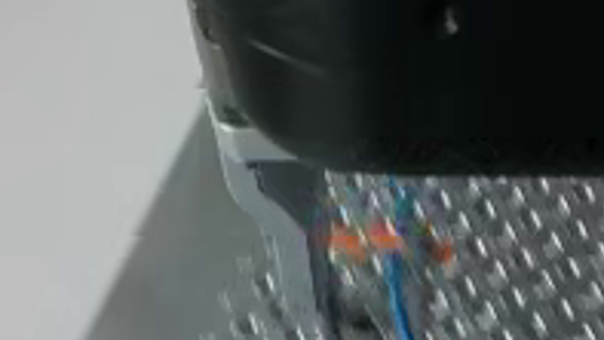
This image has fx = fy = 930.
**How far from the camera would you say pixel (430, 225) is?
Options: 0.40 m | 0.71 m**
0.40 m

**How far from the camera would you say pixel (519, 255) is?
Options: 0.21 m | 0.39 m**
0.39 m

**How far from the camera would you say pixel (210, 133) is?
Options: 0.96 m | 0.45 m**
0.45 m

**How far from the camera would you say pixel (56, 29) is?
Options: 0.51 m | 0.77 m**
0.51 m

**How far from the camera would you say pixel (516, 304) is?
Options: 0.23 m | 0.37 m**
0.37 m

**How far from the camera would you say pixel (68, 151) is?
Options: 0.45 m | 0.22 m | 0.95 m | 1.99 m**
0.45 m

